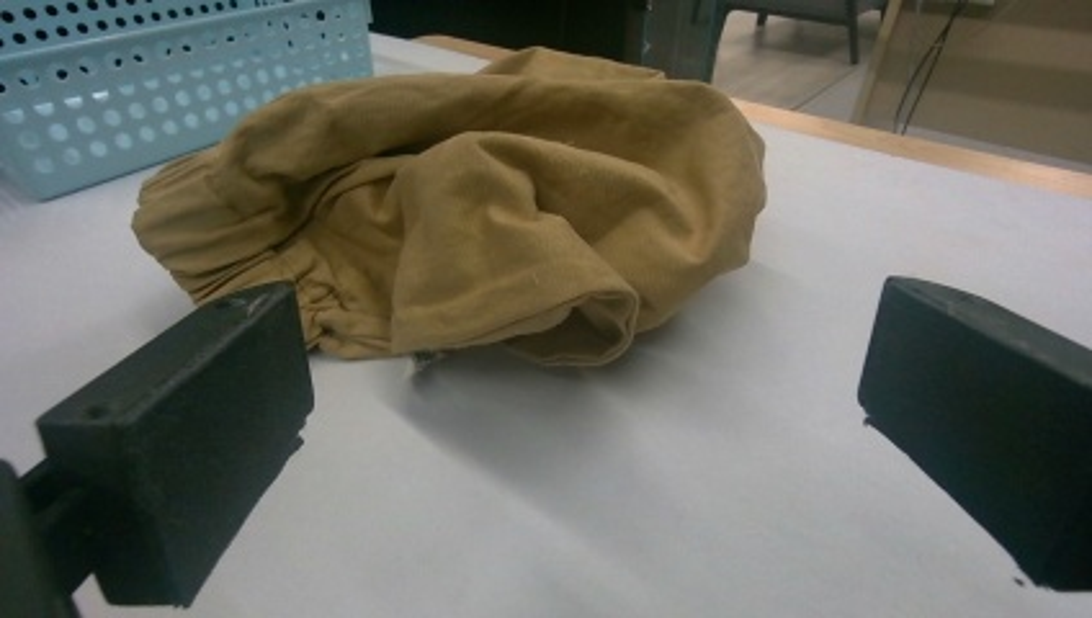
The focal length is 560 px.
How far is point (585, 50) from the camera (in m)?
1.50
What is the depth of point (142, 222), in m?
0.21
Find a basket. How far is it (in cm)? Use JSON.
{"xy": [135, 75], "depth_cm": 35.1}
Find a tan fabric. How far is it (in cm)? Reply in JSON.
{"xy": [511, 204], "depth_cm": 17.5}
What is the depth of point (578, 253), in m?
0.16
